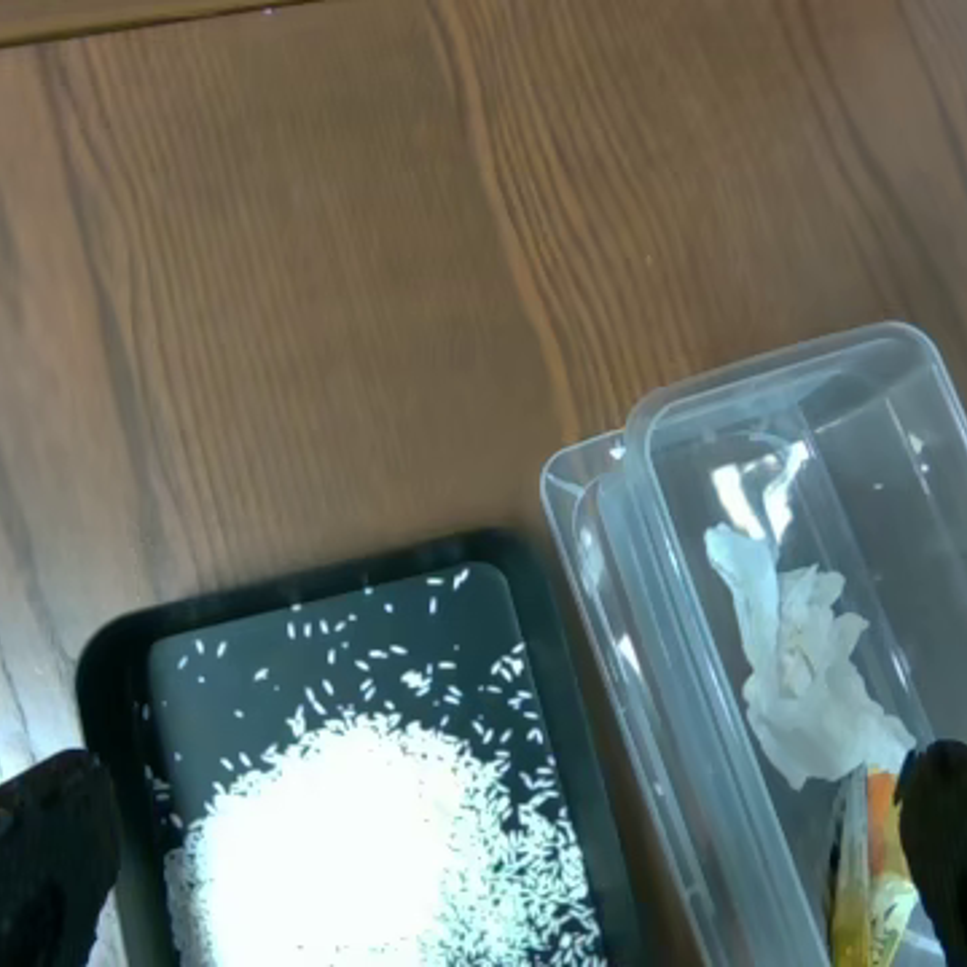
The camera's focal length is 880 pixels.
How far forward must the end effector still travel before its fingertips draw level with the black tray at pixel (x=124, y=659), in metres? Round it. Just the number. 0.22
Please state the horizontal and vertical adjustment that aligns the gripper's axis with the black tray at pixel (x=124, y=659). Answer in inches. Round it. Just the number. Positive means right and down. (-6, 6)
